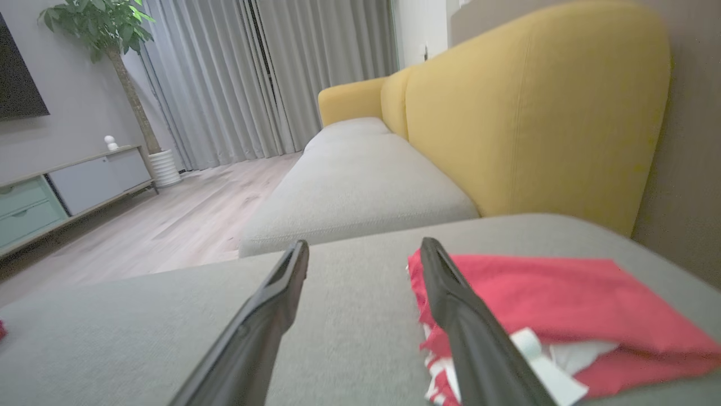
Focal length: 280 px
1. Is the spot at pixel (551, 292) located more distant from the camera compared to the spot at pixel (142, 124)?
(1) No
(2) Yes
1
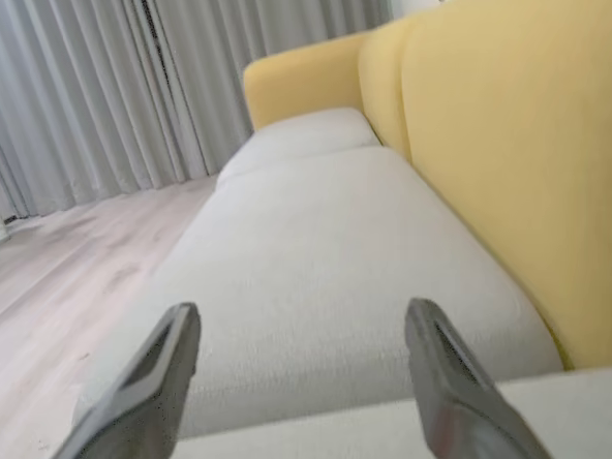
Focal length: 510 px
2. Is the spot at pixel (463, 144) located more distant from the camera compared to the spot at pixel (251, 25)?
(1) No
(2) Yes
1
